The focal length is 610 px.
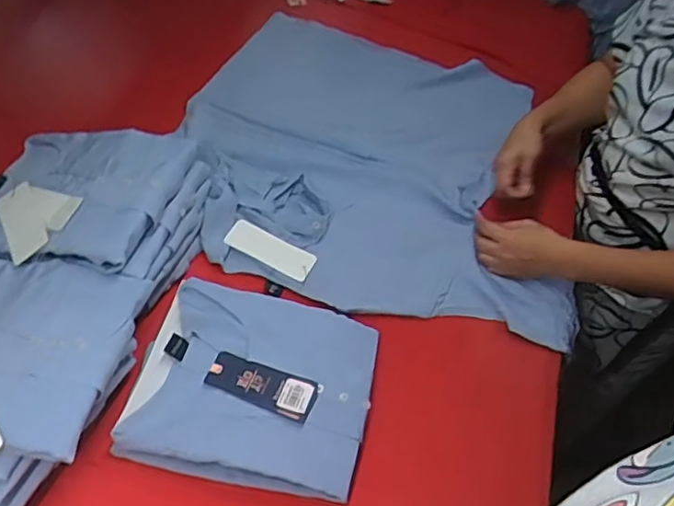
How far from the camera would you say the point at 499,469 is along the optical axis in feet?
2.544

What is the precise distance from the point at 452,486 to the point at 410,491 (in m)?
0.055

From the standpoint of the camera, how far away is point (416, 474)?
76.2 cm

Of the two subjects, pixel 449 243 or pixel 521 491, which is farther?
pixel 449 243

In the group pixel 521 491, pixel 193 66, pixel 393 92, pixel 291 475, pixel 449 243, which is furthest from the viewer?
pixel 193 66

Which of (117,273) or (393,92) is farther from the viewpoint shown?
(393,92)

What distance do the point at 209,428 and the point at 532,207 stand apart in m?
0.534

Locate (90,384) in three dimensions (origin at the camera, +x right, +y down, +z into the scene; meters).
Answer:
(-0.225, 0.119, 0.557)

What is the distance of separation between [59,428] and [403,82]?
78.1cm

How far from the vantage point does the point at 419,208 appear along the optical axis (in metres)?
0.910

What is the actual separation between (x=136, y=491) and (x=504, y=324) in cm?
48.6

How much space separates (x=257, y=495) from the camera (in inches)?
25.19

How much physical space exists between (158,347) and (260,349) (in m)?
0.116

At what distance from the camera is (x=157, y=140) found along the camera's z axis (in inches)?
29.17

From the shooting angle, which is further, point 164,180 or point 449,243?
point 449,243

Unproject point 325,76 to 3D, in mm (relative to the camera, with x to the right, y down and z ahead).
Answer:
(-20, -303, 1050)

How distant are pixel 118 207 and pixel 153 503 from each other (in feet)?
1.032

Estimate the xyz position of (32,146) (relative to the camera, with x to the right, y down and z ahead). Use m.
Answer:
(-0.404, -0.141, 0.810)

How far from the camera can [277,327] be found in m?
0.720

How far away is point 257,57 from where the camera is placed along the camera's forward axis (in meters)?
1.065

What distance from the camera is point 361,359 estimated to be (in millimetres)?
727

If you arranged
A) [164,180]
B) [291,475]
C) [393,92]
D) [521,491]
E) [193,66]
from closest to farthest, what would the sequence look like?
[291,475] < [164,180] < [521,491] < [393,92] < [193,66]

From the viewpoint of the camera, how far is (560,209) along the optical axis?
1.124 metres
